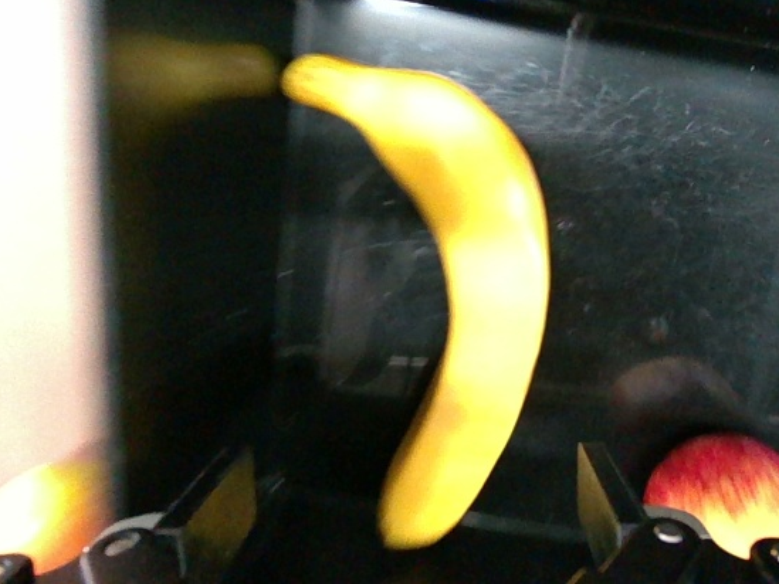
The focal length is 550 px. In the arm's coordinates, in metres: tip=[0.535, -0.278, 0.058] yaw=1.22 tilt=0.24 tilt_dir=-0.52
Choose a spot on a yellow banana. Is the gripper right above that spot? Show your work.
Yellow banana: pixel (447, 150)
Where the gripper would land: (430, 379)
Error right in the image ≈ 0.008 m
Error up in the image ≈ 0.086 m
Image right, in the arm's axes = (cos(yaw), sin(yaw)) = (cos(1.22), sin(1.22)) = (0.344, 0.939)
Image up, in the arm's axes = (-sin(yaw), cos(yaw)) = (-0.939, 0.344)
Move = error right × image right + error up × image up = 0.008 × (0.344, 0.939) + 0.086 × (-0.939, 0.344) = (-0.078, 0.037) m
Target = tip + move = (0.535, -0.278) + (-0.078, 0.037) = (0.457, -0.241) m
Distance to move = √((-0.078)² + 0.037²) = 0.086 m
Lined up (within 0.02 m)? 0.086 ≥ 0.02, so no
